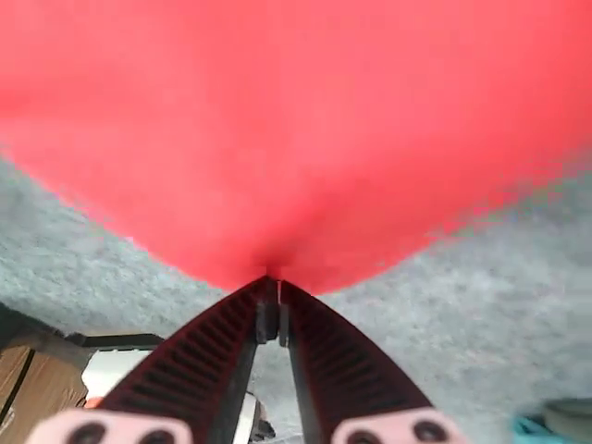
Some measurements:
Query: How far into the scene is point (288,196), counting from the camera, in millimeters? A rough figure will do. Answer in a sentence.
Result: It's 124mm away.
Query: How far into the scene is point (404,157), counting from the camera, in millimeters? A rough figure will do. Answer in a sentence.
Result: It's 110mm away.
Query: How far into the scene is point (293,303), counting from the camera, in millimeters? A rough figure will do. Answer in a sentence.
Result: It's 122mm away.
Query: How far into the scene is point (402,19), counting from the camera, in millimeters? A rough figure will do. Answer in a sentence.
Result: It's 90mm away.
